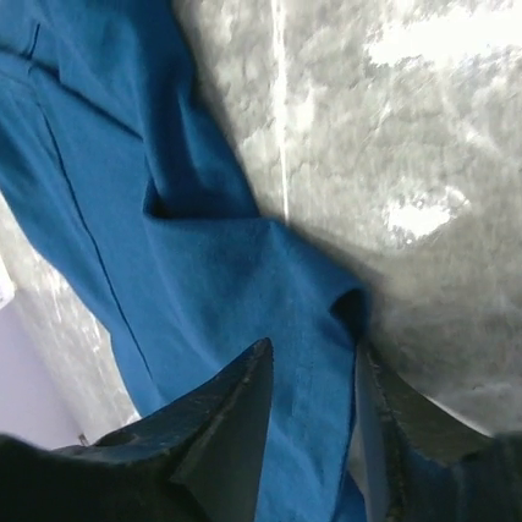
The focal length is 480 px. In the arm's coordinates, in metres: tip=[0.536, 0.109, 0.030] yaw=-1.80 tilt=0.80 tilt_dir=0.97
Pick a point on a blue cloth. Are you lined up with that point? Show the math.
Blue cloth: at (73, 97)
Going straight down, the gripper lands at: (328, 340)
Gap right in the picture ≈ -0.138 m
Gap up in the picture ≈ 0.054 m
Picture right, in the arm's axes = (cos(yaw), sin(yaw)) = (cos(-1.80), sin(-1.80)) = (-0.227, -0.974)
Picture up, in the arm's axes = (-sin(yaw), cos(yaw)) = (0.974, -0.227)
Move = gap right · picture right + gap up · picture up = -0.138 · (-0.227, -0.974) + 0.054 · (0.974, -0.227) = (0.084, 0.122) m
New position = tip + move = (0.536, 0.109) + (0.084, 0.122) = (0.620, 0.231) m
Length of the move = √(0.084² + 0.122²) = 0.148 m
Lined up (within 0.02 m)? 0.148 ≥ 0.02, so no
